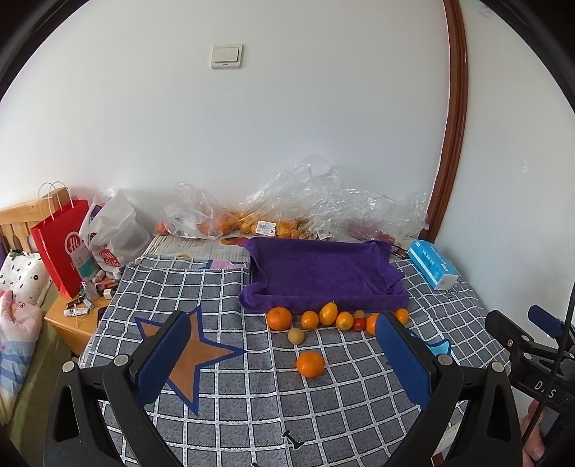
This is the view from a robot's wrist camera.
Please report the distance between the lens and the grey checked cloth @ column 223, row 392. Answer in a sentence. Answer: Along the camera's viewing axis, the grey checked cloth @ column 223, row 392 is 24.4cm out.
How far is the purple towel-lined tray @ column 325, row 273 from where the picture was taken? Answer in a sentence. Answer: The depth of the purple towel-lined tray @ column 325, row 273 is 49.8cm.
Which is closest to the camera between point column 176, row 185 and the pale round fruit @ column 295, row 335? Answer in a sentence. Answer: For point column 176, row 185 versus the pale round fruit @ column 295, row 335, closer to the camera is the pale round fruit @ column 295, row 335.
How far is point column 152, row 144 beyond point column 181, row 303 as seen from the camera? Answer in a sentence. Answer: Measured from the camera, point column 152, row 144 sits behind point column 181, row 303 by 16.0cm.
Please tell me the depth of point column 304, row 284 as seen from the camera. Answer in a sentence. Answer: The z-distance from the camera to point column 304, row 284 is 46.0cm.
